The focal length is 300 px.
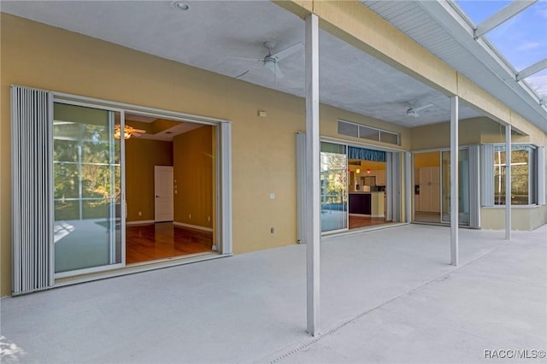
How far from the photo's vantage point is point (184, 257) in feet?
16.8

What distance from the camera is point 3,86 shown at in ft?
11.3

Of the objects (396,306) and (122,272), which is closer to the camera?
(396,306)

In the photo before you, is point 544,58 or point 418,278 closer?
point 418,278

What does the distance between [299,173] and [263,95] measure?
6.00 ft

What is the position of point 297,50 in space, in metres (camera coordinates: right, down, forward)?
(0.35, -1.89, 4.35)

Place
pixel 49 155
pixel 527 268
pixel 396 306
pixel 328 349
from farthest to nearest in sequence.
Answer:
pixel 527 268 > pixel 49 155 > pixel 396 306 > pixel 328 349

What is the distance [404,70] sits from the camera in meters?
3.82

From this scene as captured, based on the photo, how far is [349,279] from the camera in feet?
12.9

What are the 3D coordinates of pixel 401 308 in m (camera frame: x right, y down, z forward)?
(1.27, 1.26, 3.01)

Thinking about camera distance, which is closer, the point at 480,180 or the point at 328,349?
the point at 328,349

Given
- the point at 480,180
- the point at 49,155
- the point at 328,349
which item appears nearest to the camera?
the point at 328,349

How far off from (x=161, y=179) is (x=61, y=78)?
7002 millimetres

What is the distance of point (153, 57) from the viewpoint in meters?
4.61

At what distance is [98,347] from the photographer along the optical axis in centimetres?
233

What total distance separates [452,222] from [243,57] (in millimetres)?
4234

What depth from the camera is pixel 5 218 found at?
3408mm

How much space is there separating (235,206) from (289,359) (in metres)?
3.56

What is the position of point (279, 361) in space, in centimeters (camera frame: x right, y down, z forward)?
(4, 126, 212)

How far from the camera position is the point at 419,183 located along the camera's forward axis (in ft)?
46.4

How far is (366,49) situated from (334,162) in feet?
15.0

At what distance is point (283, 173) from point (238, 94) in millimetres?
1842

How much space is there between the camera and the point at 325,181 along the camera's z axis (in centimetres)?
746
